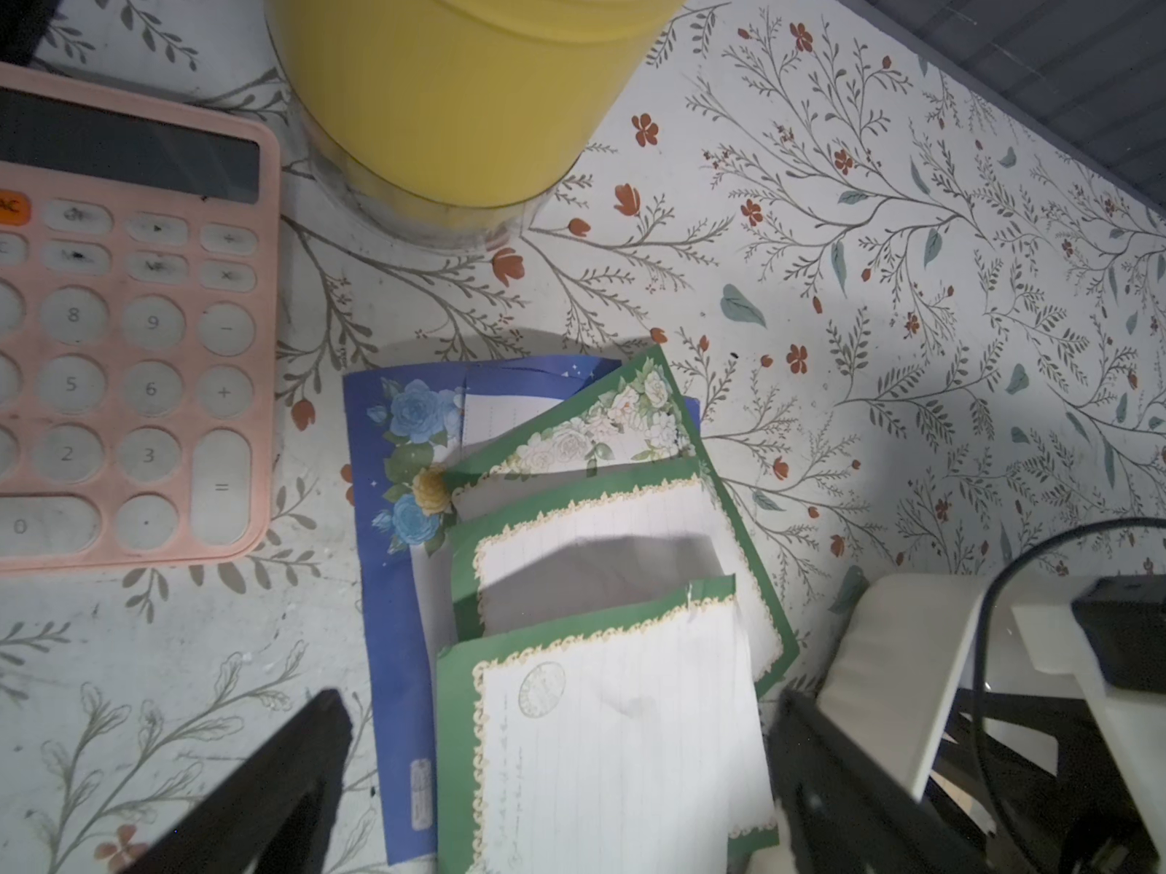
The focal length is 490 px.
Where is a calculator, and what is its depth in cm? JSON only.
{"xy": [98, 359], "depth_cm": 14.8}
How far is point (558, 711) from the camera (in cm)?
17.5
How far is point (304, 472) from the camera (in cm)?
17.7
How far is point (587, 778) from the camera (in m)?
0.179
